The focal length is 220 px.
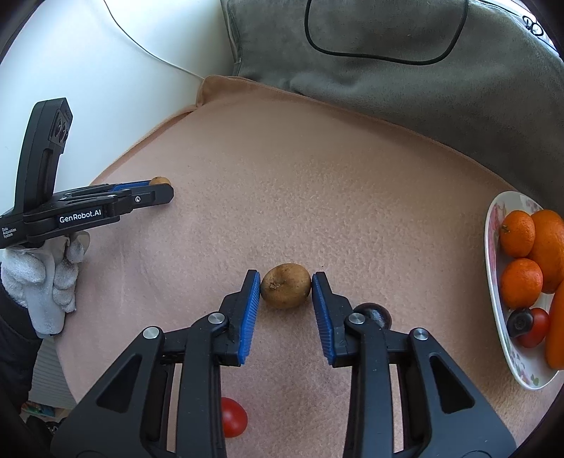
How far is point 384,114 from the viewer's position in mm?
202

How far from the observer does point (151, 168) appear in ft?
0.775

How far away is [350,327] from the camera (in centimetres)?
7.0

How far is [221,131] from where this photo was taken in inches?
10.17

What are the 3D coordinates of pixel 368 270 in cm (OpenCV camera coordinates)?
(5.6, 3.2, 13.3)

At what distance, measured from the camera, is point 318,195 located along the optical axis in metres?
0.176

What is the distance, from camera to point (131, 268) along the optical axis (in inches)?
6.02

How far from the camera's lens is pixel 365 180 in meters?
0.178

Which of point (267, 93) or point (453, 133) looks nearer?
point (453, 133)

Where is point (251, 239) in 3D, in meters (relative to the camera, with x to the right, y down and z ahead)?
(-0.024, 0.013, 0.160)

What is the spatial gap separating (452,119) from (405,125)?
5.7cm

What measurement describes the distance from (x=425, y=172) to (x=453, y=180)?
3.4 cm

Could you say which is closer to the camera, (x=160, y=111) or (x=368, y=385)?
(x=368, y=385)

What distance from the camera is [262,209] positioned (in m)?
0.175

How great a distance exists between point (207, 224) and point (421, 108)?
23.0cm

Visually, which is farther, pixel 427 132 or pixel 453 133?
pixel 427 132

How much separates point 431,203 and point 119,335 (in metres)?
0.279

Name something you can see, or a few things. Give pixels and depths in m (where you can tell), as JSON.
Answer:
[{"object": "red tomato", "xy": [232, 417]}, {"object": "dark fruit", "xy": [373, 311], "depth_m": 0.103}]
